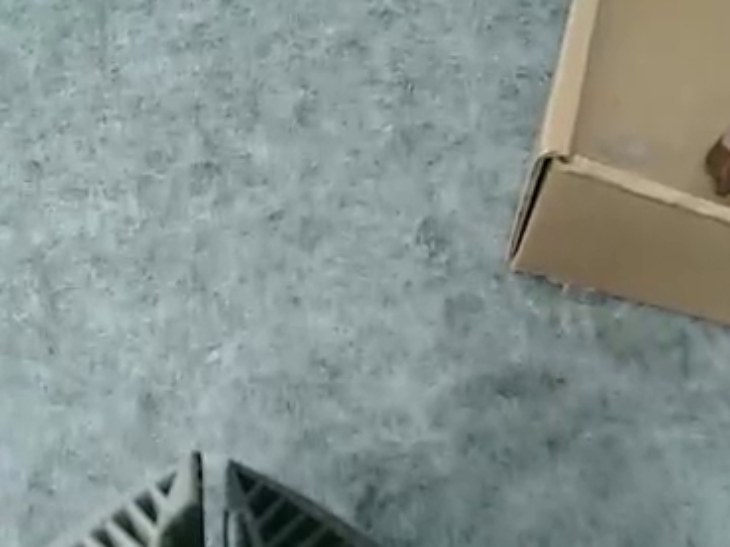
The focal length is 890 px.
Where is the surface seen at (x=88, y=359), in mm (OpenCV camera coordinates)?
(-60, 18, 188)

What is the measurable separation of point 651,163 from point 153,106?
118 mm

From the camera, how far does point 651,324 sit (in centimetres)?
18.9

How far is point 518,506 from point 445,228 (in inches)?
2.44

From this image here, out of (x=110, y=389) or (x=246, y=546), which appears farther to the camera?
(x=110, y=389)

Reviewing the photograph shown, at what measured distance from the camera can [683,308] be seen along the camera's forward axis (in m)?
0.196

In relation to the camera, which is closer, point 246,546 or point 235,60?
point 246,546

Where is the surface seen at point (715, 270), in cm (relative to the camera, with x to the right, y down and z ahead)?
(6.9, 0.0, 18.3)

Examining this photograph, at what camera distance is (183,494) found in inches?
4.76

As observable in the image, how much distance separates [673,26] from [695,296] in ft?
0.252

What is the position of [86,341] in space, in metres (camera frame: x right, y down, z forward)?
(-0.061, 0.015, 0.190)

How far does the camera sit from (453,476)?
6.94 inches

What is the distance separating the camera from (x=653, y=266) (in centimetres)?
18.8

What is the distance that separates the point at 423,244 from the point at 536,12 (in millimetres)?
72

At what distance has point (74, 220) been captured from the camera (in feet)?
0.671

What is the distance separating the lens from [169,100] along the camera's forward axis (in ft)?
0.725

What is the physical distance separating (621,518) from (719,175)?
0.082 m

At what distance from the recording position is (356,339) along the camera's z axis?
189 mm

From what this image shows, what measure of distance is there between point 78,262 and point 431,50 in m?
0.100

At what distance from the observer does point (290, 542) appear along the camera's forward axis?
0.374 feet
